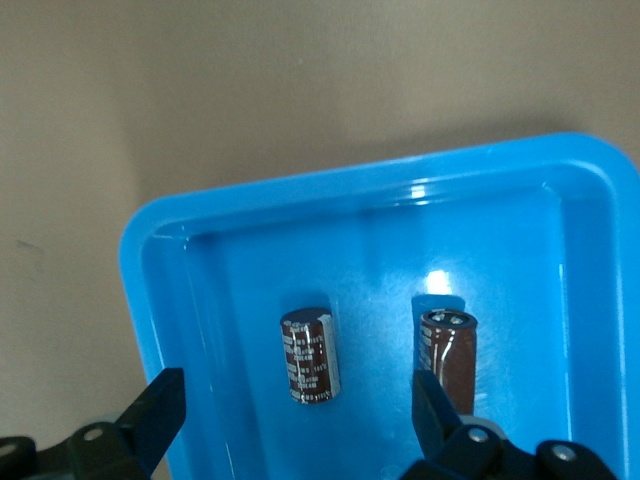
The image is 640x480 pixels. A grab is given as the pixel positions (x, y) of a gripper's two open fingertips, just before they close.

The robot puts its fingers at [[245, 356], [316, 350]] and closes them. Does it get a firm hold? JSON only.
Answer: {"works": false, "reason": "finger_hits_object"}

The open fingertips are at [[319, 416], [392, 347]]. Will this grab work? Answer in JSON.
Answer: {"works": false, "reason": "slips"}

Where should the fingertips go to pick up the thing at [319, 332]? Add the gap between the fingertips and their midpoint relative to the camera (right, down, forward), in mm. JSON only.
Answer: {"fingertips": [[273, 348], [357, 343]], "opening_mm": 50, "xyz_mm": [-5, 60, 228]}

